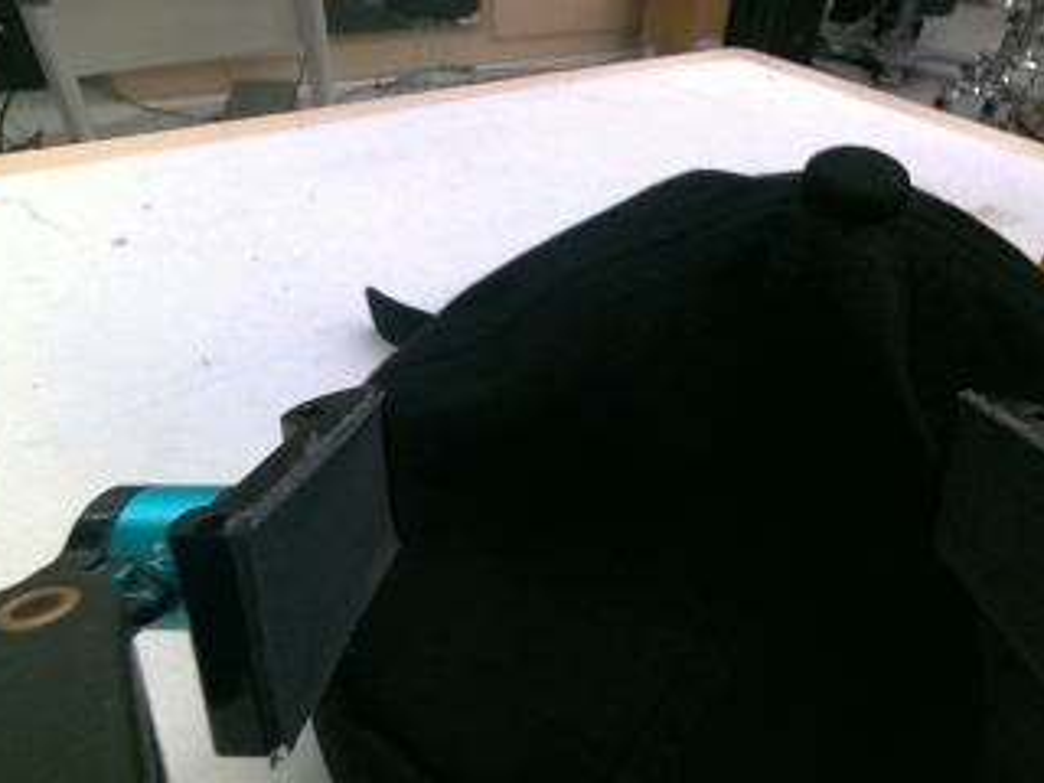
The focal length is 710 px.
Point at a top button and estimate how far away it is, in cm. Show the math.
Pixel: (856, 181)
Edges: (845, 216), (868, 148)
Size in pixels = sqrt((868 - 845)^2 + (216 - 148)^2) = 72 px
Actual size ≈ 1.1 cm
Distance = focal length * actual size / size in pixels = 710 * 1.1 / 72 = 10.8 cm
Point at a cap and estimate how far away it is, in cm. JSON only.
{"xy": [719, 406], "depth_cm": 11.9}
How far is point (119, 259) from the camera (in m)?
0.283
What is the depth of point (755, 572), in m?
0.121
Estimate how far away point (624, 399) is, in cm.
12.1
